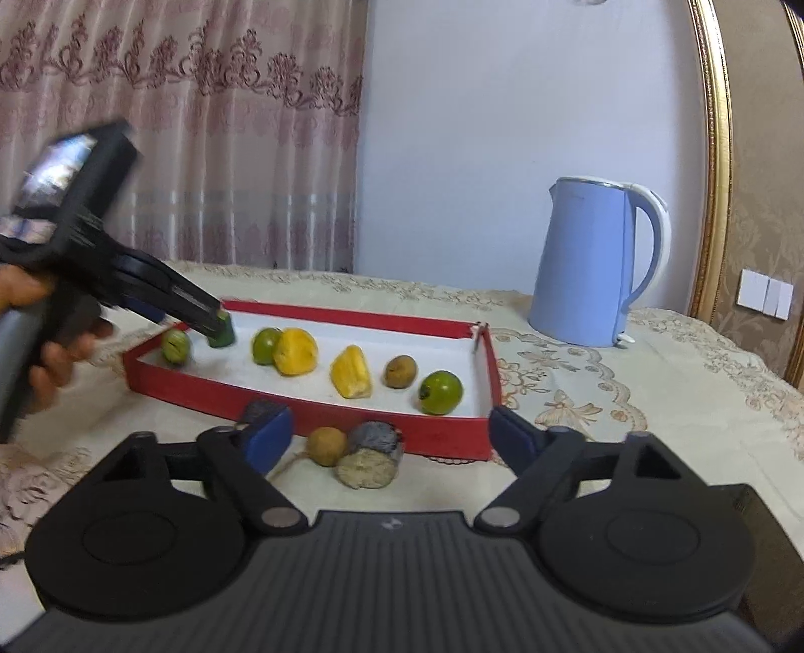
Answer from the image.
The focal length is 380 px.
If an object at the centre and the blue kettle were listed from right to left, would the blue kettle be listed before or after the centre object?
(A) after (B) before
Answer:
(B)
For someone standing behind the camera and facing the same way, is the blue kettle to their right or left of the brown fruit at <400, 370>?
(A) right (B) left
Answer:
(A)
